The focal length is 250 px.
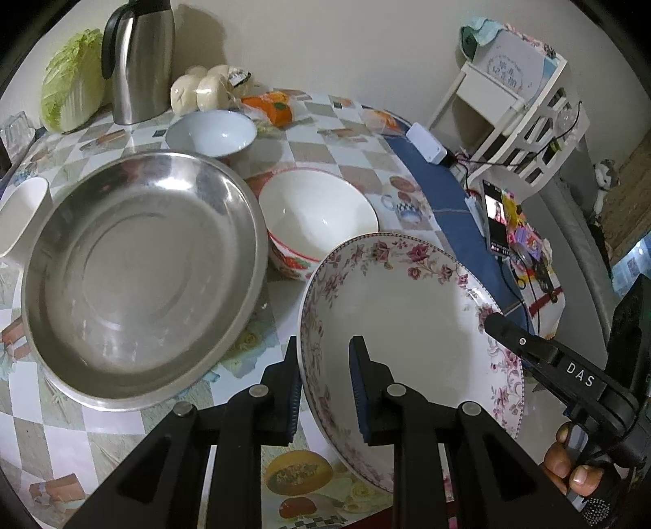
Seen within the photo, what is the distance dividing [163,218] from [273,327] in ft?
0.482

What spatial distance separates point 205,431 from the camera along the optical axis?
2.44 inches

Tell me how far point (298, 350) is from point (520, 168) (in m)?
0.784

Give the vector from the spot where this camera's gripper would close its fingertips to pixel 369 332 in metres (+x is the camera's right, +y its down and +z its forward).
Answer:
(0.031, 0.001, 0.034)

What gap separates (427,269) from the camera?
19.1 centimetres

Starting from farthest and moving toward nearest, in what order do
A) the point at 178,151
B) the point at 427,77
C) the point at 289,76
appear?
the point at 427,77 > the point at 289,76 > the point at 178,151

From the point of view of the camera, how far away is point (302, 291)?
243 millimetres

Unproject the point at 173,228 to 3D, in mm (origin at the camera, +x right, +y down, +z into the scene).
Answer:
(-137, -46, 194)

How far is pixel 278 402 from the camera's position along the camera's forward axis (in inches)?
2.98

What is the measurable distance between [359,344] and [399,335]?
7.2 centimetres

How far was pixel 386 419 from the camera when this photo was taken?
0.069 meters

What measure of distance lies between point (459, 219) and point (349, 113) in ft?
1.130

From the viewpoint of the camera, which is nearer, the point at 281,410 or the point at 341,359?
the point at 281,410

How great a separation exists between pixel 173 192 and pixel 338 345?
0.212 m

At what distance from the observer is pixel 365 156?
39.9 cm

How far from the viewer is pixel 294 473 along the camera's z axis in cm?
15.3

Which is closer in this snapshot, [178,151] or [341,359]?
[341,359]

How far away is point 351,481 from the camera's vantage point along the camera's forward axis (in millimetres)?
159

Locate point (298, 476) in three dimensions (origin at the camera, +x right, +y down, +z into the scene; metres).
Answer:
(-0.021, 0.157, 0.153)

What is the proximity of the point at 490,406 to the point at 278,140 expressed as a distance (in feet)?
1.416

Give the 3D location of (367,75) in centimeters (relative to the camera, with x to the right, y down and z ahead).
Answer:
(10.9, -51.2, 46.4)

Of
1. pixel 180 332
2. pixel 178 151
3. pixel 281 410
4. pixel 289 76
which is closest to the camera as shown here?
pixel 281 410

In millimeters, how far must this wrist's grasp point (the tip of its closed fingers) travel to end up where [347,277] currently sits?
50

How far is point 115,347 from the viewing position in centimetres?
14.1

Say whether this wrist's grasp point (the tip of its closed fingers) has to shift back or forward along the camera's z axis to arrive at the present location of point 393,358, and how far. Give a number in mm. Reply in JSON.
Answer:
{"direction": "forward", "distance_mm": 31}

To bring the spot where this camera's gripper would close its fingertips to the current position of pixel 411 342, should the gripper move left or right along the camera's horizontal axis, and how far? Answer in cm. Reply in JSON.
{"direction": "right", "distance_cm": 6.4}

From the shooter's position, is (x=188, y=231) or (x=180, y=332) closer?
(x=180, y=332)
